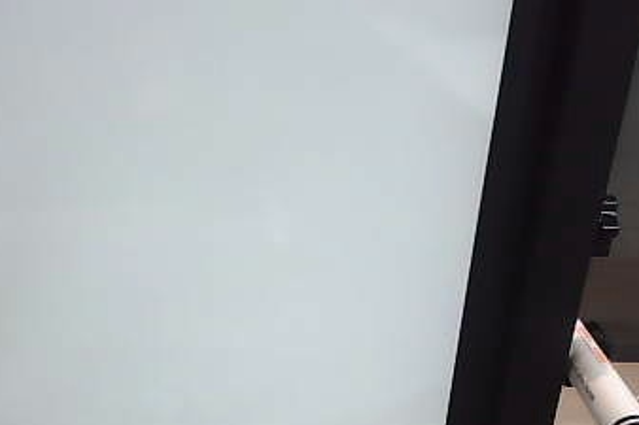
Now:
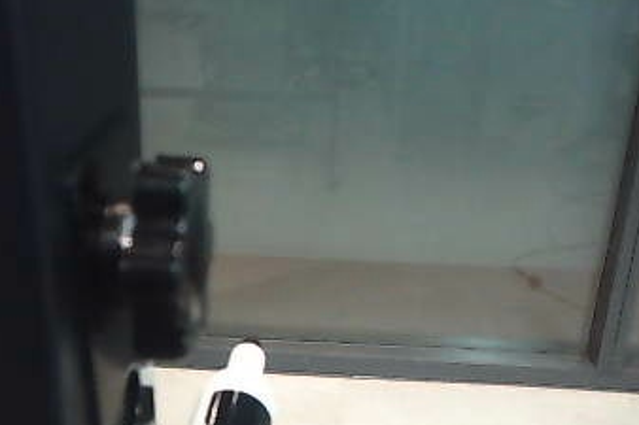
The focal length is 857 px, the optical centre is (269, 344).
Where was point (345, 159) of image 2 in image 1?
hidden
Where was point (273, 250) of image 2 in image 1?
hidden
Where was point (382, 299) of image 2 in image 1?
hidden
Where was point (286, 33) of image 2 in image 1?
hidden
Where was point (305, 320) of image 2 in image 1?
hidden
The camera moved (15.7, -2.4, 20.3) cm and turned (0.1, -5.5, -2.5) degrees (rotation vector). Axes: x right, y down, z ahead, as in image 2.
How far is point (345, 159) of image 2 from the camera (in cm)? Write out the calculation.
Same point in image 1: hidden, so can't triangulate
Depth ≈ 159.6 cm
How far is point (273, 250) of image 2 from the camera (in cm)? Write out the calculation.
Same point in image 1: hidden, so can't triangulate
Depth ≈ 168.0 cm
